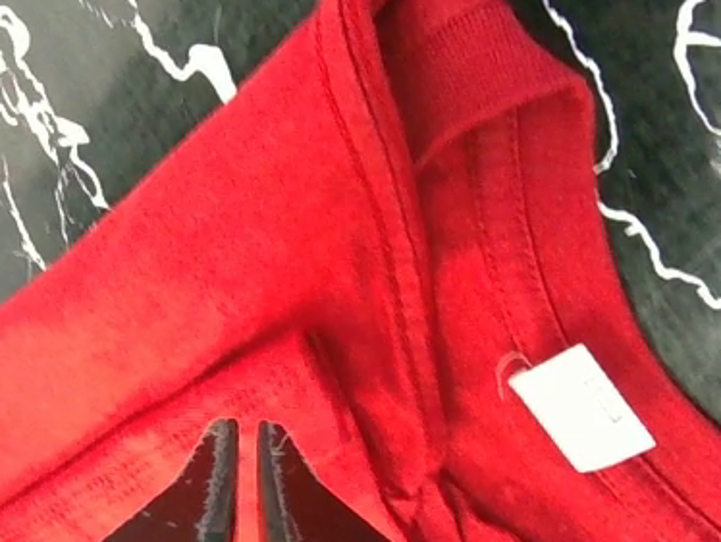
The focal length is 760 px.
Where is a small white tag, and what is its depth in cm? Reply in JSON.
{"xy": [583, 411], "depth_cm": 16.3}
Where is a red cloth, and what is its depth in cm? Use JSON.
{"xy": [376, 226], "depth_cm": 16.2}
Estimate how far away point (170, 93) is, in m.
0.19
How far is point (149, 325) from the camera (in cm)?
19.5
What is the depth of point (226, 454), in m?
0.13
